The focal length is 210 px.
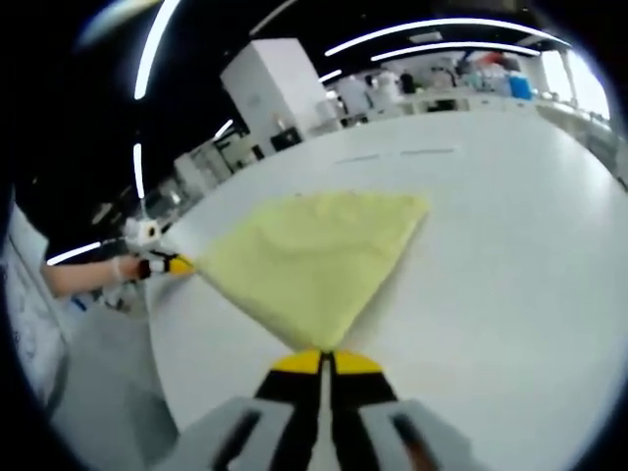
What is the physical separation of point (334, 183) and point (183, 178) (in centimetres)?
628.5

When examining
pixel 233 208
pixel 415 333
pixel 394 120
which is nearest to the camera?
pixel 415 333

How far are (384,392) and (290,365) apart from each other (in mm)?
48

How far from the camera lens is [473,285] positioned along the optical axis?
124 mm

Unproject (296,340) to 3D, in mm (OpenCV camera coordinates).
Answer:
(-20, 65, 144)

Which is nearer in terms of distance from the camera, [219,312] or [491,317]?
[491,317]

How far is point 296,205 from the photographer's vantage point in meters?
0.332

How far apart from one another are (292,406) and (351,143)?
709 mm

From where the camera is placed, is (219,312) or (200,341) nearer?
(200,341)

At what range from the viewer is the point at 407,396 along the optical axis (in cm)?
9.2

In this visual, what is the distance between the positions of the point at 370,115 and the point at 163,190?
5.619m

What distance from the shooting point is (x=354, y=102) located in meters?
1.923

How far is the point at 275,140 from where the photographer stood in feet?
8.199

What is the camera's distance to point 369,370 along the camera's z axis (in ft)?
0.276

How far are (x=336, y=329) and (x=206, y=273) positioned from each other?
0.290 metres

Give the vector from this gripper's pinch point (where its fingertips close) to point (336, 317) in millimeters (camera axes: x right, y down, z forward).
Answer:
(-2, -11, 11)

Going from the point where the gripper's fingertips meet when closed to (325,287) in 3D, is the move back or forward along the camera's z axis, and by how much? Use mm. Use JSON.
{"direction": "forward", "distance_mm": 37}

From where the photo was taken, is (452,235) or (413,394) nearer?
(413,394)

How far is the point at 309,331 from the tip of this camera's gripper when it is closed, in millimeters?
25

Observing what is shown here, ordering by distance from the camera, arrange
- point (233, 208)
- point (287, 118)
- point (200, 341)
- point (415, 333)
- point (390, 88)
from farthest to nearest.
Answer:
point (287, 118) > point (390, 88) > point (233, 208) > point (200, 341) > point (415, 333)

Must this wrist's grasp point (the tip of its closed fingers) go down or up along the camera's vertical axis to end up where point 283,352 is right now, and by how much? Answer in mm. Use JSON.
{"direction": "down", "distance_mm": 25}

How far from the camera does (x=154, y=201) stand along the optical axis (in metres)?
4.208

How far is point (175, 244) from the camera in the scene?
0.700 m

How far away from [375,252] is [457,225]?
0.095 metres

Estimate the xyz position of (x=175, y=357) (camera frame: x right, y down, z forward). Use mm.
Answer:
(-196, 138, 195)

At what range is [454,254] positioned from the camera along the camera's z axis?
0.152m

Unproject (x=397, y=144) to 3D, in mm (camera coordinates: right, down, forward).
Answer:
(184, -268, 431)
